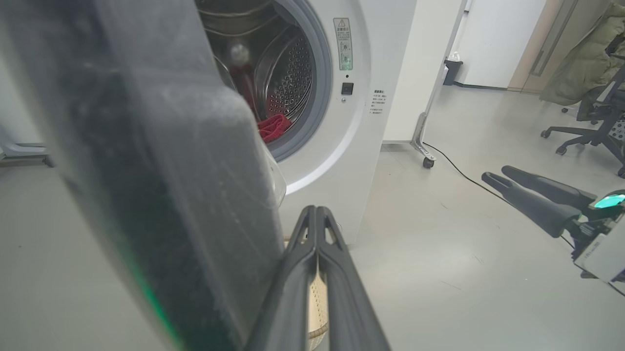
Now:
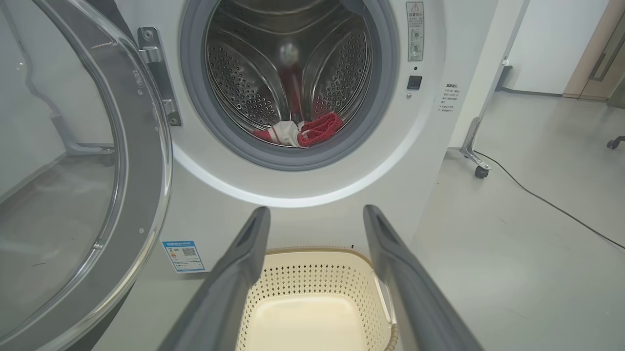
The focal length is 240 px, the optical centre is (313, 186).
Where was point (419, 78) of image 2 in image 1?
[351, 84]
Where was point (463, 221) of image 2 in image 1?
[410, 207]
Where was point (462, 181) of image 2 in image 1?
[411, 171]
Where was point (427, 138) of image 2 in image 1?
[361, 137]
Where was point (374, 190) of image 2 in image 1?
[320, 186]
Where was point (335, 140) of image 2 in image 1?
[280, 140]
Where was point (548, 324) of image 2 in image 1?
[477, 293]
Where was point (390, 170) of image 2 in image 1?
[332, 166]
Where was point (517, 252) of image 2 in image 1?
[456, 233]
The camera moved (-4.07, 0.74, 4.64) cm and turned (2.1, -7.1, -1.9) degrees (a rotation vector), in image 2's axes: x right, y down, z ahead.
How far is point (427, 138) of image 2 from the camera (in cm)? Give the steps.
Match in image 1: (361, 137)
Lens distortion: small
With the camera's turn undone = (361, 137) rotated by (-2.1, 7.1, 1.9) degrees = (394, 147)
Shift in x = 394 - 427 = -33 px
Pixels from centre = 394 - 313 = 81 px
Depth = (focal length * move right - pixels from centre * move ahead) / shift = (240 * (-4.07) - 81 * 4.64) / (-33) = (-976.8 - 375.84) / (-33) = -1352.64 / (-33) = 41.0 cm
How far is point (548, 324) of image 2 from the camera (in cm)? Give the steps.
Match in image 1: (477, 293)
Lens distortion: too large to triangulate
Estimated depth ≈ 59.8 cm
